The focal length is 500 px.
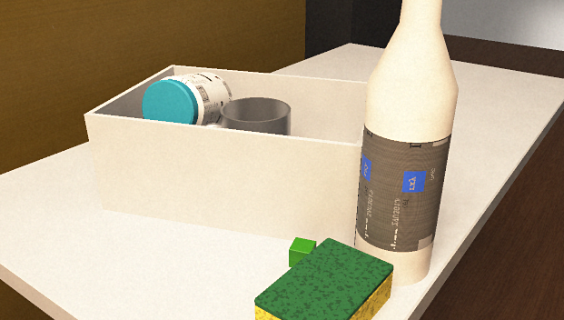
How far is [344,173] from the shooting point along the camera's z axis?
0.49 meters

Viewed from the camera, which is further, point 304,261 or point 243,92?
point 243,92

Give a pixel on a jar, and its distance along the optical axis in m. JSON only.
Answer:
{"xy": [186, 99], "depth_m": 0.554}

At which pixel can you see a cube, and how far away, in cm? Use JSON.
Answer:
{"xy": [300, 250], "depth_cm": 49.0}

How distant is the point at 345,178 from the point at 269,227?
10.7cm

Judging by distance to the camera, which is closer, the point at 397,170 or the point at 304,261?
the point at 397,170

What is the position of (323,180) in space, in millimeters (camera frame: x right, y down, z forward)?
(42, 20, 499)

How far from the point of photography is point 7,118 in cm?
82.4

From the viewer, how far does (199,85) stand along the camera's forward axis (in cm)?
58.1

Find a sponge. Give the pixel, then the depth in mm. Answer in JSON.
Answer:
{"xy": [323, 303], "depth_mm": 402}

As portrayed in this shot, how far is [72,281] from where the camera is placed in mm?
486

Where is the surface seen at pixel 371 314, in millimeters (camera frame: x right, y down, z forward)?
(78, 133, 431)

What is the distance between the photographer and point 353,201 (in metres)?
0.50

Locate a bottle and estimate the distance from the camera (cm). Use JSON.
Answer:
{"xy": [408, 129], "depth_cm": 40.4}

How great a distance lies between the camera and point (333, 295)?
409 millimetres

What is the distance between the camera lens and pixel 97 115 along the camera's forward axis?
1.795 feet

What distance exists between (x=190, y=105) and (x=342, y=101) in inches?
8.33

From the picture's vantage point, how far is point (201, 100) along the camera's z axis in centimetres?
57.0

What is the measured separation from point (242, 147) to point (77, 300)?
0.21 metres

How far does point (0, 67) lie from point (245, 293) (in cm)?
58.2
